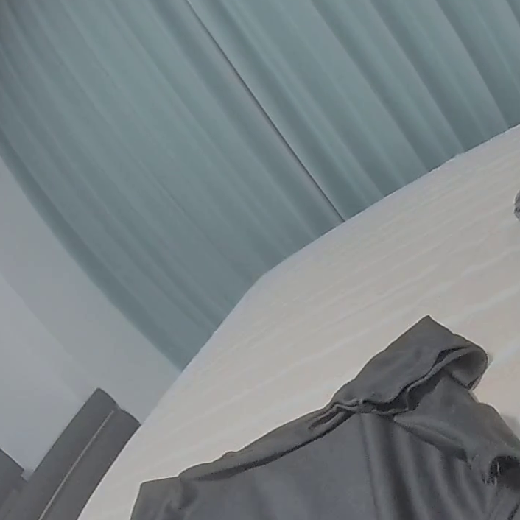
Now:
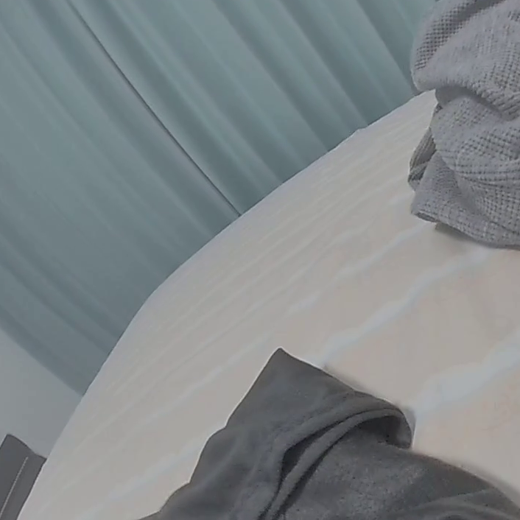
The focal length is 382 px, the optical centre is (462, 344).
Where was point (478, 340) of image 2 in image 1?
out of view
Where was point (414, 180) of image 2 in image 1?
[519, 212]
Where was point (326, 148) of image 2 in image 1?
[427, 168]
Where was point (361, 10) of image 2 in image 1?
[462, 46]
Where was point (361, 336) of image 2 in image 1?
[488, 306]
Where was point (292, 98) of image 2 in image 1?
[397, 119]
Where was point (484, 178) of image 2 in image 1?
out of view
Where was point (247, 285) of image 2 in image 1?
[382, 275]
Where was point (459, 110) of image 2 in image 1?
out of view
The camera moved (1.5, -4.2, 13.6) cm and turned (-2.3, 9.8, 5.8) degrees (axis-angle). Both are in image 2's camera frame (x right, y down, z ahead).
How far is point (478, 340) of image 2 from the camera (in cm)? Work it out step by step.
Match in image 1: out of view, so can't triangulate
Depth by eye ≈ 15.4 cm
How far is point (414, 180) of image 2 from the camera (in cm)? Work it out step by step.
Match in image 1: (519, 212)
Lens distortion: too large to triangulate
Depth by eye ≈ 30.3 cm
